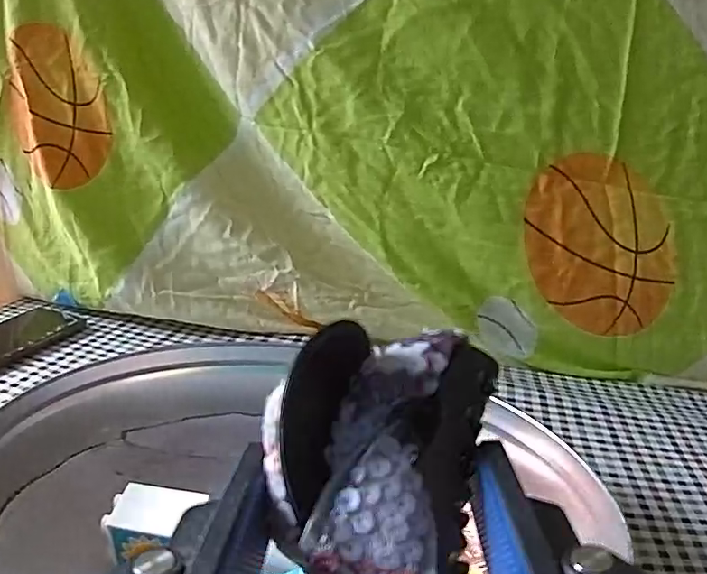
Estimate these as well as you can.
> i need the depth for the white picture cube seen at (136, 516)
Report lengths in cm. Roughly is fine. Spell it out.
Twenty centimetres
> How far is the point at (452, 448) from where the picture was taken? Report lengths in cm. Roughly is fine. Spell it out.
Eleven centimetres
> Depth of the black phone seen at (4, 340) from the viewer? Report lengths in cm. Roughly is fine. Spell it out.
Forty-one centimetres
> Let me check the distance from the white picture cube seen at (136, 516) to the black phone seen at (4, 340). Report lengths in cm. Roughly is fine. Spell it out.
Thirty centimetres
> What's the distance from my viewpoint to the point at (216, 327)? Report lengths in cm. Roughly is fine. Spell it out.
Fifty-one centimetres
